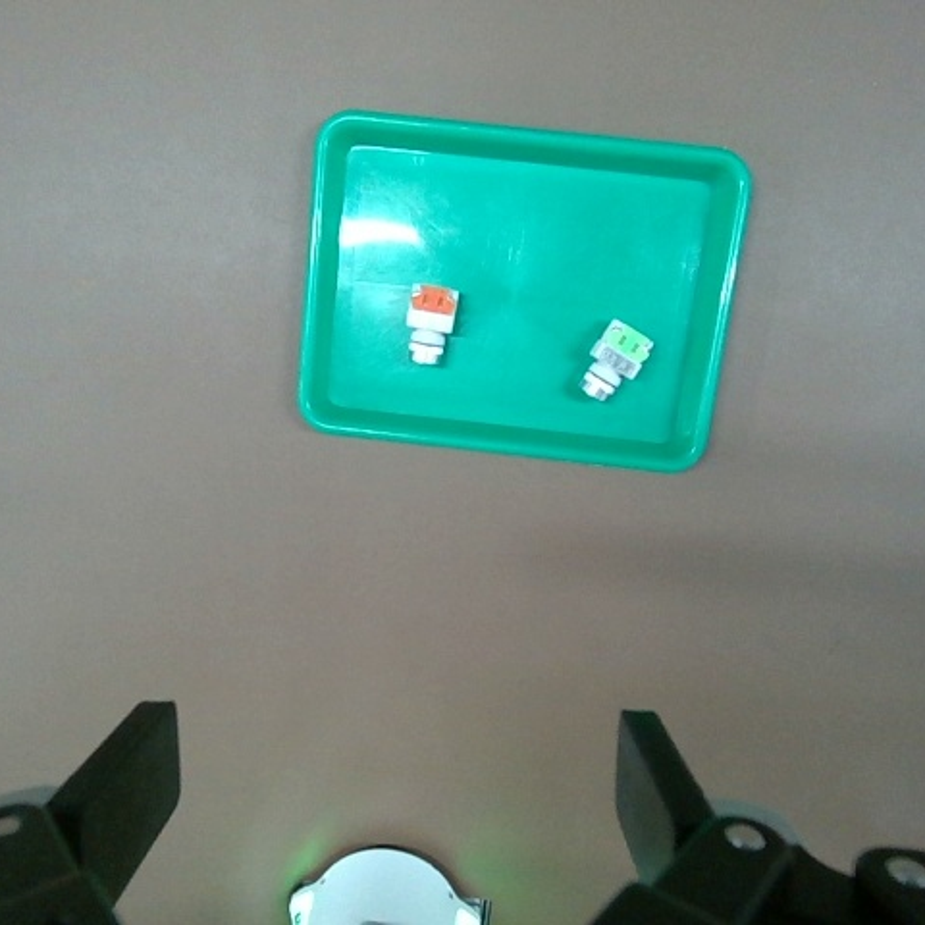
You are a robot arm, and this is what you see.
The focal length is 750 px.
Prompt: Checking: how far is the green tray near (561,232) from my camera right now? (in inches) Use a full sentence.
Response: The estimated depth of the green tray near (561,232) from the camera is 23.8 inches.

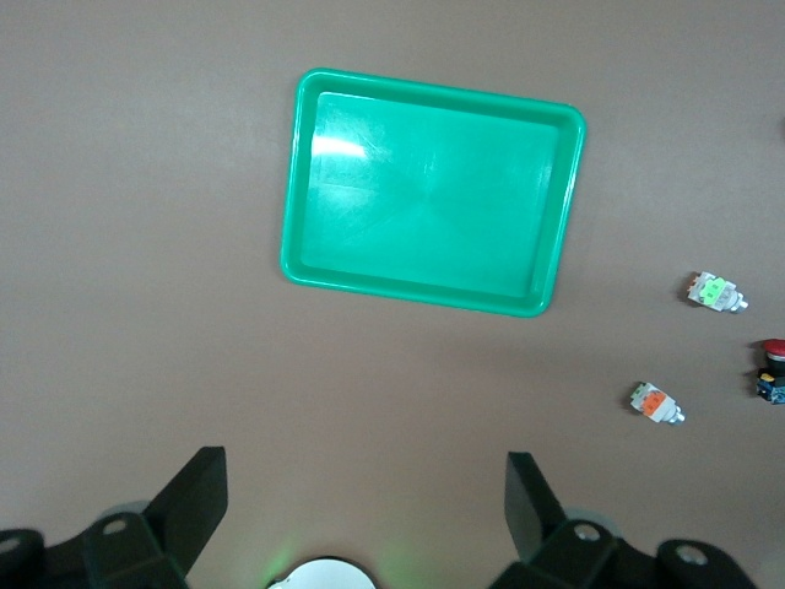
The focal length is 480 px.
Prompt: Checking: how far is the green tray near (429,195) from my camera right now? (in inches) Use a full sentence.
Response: The estimated depth of the green tray near (429,195) from the camera is 23.1 inches.

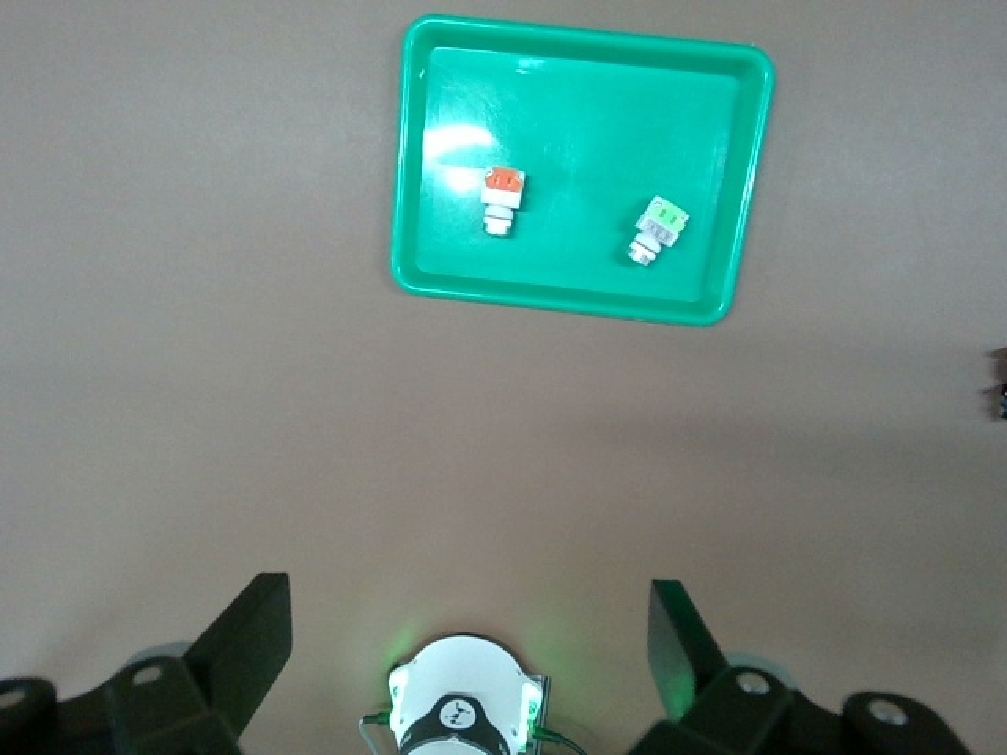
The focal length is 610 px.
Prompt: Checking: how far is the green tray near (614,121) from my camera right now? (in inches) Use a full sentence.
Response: The estimated depth of the green tray near (614,121) from the camera is 22.8 inches.

